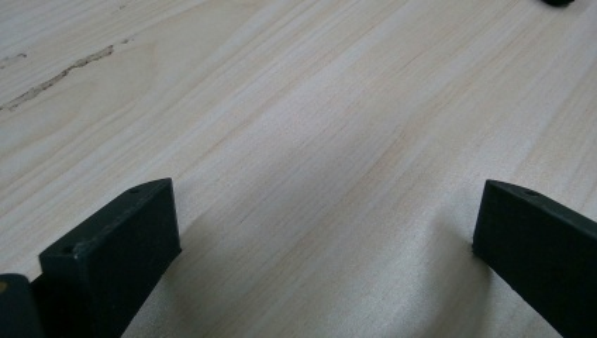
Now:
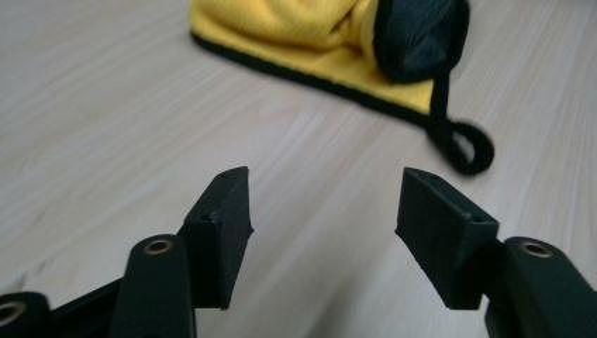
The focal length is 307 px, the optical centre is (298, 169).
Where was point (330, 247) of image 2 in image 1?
[396, 47]
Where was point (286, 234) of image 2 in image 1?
[352, 35]
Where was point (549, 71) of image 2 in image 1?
out of view
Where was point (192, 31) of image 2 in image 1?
out of view
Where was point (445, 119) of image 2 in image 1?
out of view
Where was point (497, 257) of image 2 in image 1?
on the gripper
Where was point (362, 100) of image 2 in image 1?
out of view
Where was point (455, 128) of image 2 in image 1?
out of view
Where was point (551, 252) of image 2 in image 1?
on the gripper
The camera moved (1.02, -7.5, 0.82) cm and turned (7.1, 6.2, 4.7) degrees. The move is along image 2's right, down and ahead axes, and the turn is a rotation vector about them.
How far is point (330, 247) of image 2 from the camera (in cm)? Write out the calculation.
In image 1: (396, 47)
Lens distortion: small
With the camera's turn undone = (396, 47) rotated by (-7.1, -6.2, -4.7) degrees = (349, 86)
Shift in y = 86 - 247 = -161 px
Pixels from centre = 86 - 169 = -83 px
Depth = (focal length * move down - pixels from centre * move ahead) / shift = (307 * (-7.5) - (-83) * 0.82) / (-161) = (-2302.5 - (-68.06)) / (-161) = -2234.44 / (-161) = 13.9 cm
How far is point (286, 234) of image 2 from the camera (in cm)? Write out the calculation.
In image 1: (352, 35)
Lens distortion: small
With the camera's turn undone = (352, 35) rotated by (-7.1, -6.2, -4.7) degrees = (308, 77)
Shift in y = 77 - 234 = -157 px
Pixels from centre = 77 - 169 = -92 px
Depth = (focal length * move down - pixels from centre * move ahead) / shift = (307 * (-7.5) - (-92) * 0.82) / (-157) = (-2302.5 - (-75.44)) / (-157) = -2227.06 / (-157) = 14.2 cm
